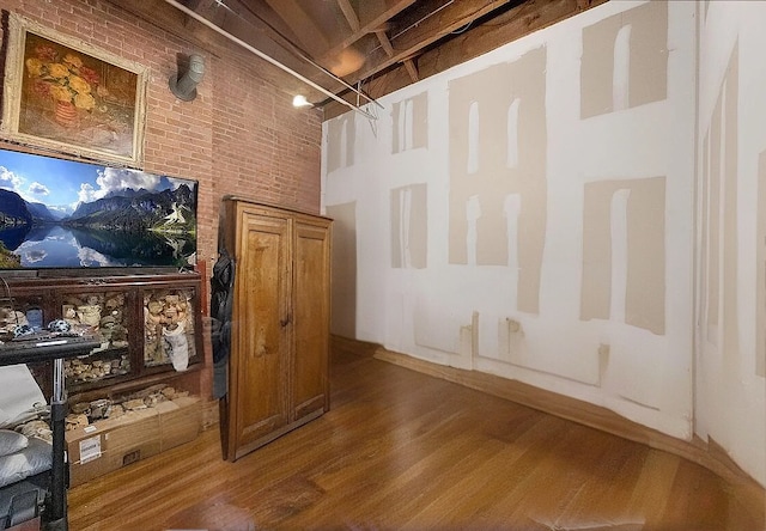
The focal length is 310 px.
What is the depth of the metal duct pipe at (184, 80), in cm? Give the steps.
Opposite edges: (196, 53), (180, 100)
Physical size ≈ 33.8 cm
Apparent size = sqrt((196 - 180)^2 + (100 - 53)^2) = 50 px
Distance from the camera = focal length * physical size / apparent size = 310 * 33.8 / 50 = 209.6 cm
